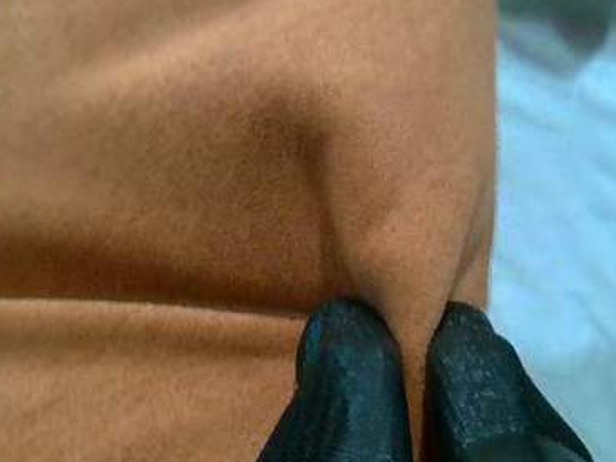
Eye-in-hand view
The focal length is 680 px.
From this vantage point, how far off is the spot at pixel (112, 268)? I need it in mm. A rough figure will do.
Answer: 107
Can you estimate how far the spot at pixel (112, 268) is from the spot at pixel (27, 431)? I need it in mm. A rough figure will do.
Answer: 27
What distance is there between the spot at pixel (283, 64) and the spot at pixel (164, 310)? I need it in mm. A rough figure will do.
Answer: 41
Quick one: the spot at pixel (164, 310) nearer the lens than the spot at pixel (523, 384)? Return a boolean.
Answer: False
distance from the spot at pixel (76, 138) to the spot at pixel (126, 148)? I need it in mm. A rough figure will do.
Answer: 9
